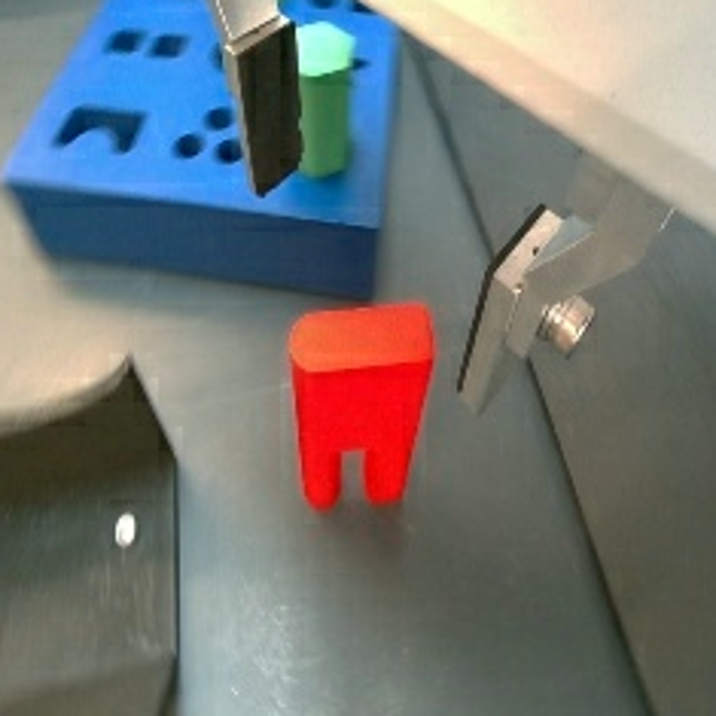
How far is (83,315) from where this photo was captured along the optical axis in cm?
29.5

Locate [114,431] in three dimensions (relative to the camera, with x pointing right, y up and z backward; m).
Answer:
(-0.112, -0.025, -0.215)

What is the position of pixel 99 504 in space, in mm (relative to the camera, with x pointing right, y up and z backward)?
(-131, -56, -236)

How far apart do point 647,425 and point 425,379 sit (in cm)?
12.9

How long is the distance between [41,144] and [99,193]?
0.05 meters

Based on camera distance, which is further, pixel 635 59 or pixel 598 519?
pixel 598 519

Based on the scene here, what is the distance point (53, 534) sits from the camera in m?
0.23

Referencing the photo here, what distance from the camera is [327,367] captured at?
166 millimetres

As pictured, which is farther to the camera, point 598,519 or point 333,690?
point 598,519

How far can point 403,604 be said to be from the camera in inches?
9.07

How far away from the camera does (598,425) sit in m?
0.25

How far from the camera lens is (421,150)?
1.232 ft

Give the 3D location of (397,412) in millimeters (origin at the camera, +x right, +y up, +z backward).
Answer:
(16, -16, -191)

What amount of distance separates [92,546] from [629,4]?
0.26m

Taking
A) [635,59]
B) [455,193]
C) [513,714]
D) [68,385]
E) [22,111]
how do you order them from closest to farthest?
[635,59] → [513,714] → [68,385] → [455,193] → [22,111]

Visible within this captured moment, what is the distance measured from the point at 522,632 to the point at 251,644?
0.420 feet

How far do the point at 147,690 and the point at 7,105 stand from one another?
0.38 m

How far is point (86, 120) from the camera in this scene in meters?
0.31

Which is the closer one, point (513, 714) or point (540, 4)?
point (540, 4)

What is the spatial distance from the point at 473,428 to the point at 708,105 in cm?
22.2

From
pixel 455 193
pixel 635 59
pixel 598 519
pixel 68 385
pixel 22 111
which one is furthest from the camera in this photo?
pixel 22 111

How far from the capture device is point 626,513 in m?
0.23

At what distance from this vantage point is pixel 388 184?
357mm
